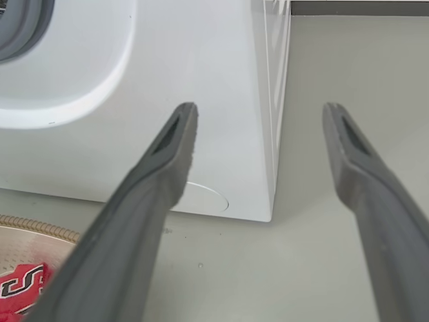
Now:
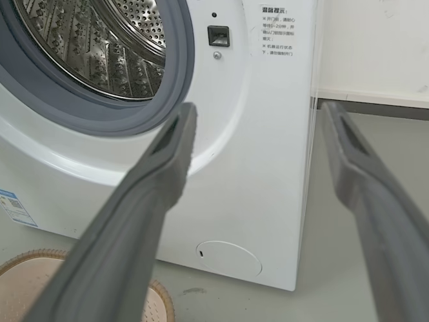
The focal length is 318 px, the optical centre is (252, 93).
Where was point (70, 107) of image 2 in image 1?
out of view
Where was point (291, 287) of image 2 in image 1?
[267, 218]
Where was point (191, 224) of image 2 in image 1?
[130, 164]
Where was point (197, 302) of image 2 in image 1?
[161, 245]
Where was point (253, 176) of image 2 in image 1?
[186, 97]
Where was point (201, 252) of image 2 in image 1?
hidden
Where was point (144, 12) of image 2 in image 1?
out of view
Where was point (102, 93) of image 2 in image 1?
out of view
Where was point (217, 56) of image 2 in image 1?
out of view
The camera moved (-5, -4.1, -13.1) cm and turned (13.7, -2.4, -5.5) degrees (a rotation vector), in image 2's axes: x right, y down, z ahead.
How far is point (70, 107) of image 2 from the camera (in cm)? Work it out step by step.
Match in image 1: out of view, so can't triangulate
Depth by eye ≈ 47.5 cm
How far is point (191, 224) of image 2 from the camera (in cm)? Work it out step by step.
Match in image 1: (130, 164)
Lens distortion: small
Without the rotation = (130, 164) rotated by (-13.7, 2.4, 5.5) degrees = (125, 235)
Disparity in x = 125 − 191 = -66 px
Pixels from centre = 125 − 252 = -127 px
Depth = (focal length × move right − pixels from centre × move ahead) ÷ disparity = (318 × (-5) − (-127) × (-13.1)) ÷ (-66) = (-1590 − 1663.7) ÷ (-66) = -3253.7 ÷ (-66) = 49.3 cm
